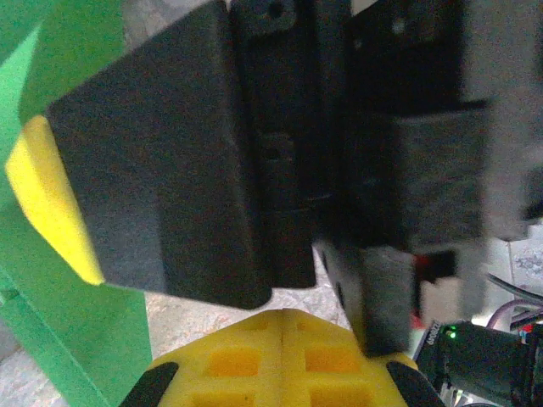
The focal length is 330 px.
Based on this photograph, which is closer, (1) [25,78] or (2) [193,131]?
(2) [193,131]

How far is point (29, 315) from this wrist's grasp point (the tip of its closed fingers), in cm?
7.3

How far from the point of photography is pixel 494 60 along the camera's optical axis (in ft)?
0.132

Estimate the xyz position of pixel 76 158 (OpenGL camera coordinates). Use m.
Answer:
(-0.037, 0.009, -0.062)

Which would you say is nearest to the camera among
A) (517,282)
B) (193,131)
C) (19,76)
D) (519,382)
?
(193,131)

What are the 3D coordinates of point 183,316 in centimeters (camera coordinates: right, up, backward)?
(-3.6, -4.5, -13.1)

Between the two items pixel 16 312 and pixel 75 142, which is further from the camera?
pixel 16 312

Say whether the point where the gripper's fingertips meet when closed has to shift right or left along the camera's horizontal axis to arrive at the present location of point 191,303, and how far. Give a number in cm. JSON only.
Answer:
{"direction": "left", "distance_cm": 3.5}

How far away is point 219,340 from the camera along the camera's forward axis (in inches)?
2.86

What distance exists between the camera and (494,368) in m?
0.282

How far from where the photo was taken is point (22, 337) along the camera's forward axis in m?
0.094

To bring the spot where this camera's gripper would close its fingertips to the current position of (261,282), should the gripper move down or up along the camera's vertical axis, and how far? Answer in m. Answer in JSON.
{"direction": "up", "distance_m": 0.018}

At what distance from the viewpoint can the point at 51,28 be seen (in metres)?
0.097

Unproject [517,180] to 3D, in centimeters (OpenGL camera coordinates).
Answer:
(3.4, 0.3, -4.6)

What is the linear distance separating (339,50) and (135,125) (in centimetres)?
4.0

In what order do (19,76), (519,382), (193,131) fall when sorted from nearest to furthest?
1. (193,131)
2. (19,76)
3. (519,382)

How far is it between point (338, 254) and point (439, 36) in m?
0.040

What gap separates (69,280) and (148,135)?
0.069 metres

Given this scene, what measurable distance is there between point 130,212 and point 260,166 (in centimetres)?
2.7

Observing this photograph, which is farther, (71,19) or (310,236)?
(71,19)

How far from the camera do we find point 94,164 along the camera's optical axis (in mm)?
62

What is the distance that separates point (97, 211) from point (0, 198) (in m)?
0.048

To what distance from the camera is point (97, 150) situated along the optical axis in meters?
0.061

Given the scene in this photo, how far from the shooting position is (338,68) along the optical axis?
62 mm

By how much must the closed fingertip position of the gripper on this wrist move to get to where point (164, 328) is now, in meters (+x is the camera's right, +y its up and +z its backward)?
(-0.044, -0.012, -0.033)

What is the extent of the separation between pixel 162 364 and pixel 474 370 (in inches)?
12.72

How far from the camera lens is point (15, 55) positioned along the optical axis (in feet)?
0.298
